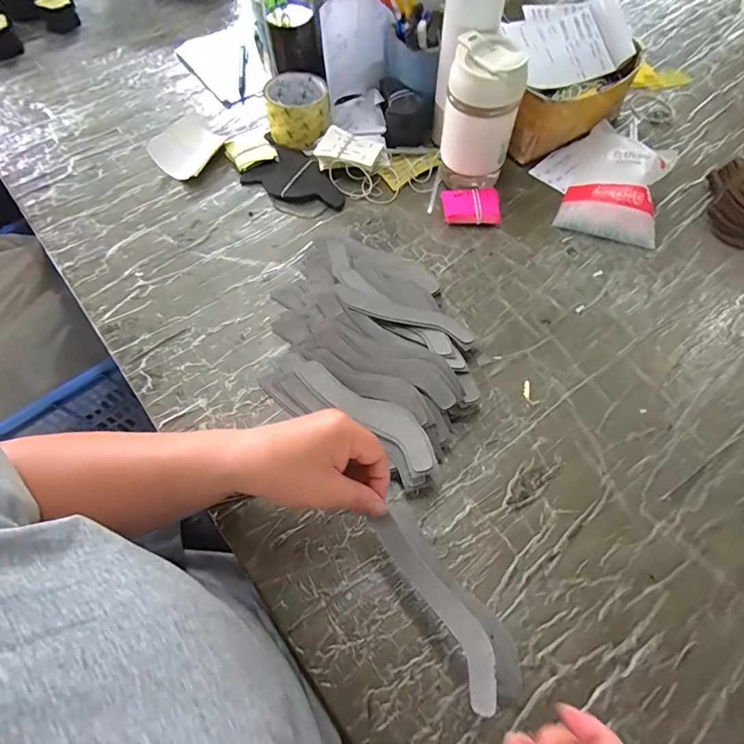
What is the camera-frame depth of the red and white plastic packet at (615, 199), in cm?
56.0
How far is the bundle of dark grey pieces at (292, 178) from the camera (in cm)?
60.7
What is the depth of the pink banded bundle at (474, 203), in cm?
56.4
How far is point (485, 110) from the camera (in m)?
0.502
